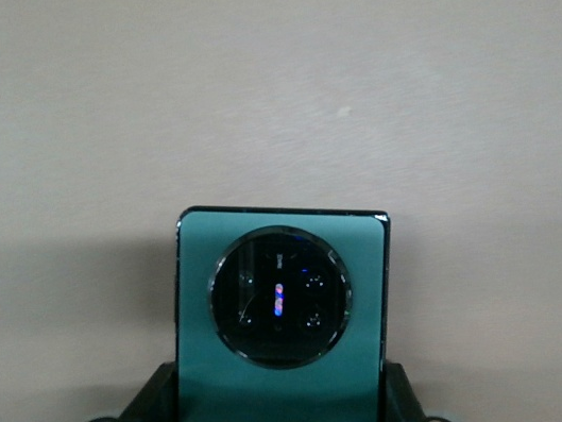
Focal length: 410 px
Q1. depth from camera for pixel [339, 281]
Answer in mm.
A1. approx. 130 millimeters

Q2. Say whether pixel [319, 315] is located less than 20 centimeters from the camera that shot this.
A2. yes

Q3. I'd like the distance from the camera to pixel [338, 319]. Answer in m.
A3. approx. 0.130 meters

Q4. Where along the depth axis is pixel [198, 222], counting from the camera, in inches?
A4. approx. 5.3 inches

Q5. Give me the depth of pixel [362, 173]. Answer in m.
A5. approx. 0.148 meters

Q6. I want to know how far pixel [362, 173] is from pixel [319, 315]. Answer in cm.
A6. approx. 5.3 centimeters

